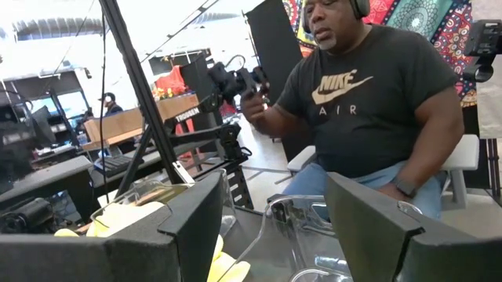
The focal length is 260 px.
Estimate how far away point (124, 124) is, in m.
2.594
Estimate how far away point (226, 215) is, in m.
0.547
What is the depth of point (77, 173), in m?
0.979
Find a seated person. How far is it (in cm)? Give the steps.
Pixel: (368, 102)
Endpoints: (283, 90), (462, 119)
Apparent size = sqrt((462 - 283)^2 + (119 - 90)^2) = 181 px
True size: about 48.4 cm
Distance from the camera = focal length * true size / apparent size = 260 * 48.4 / 181 = 69.5 cm
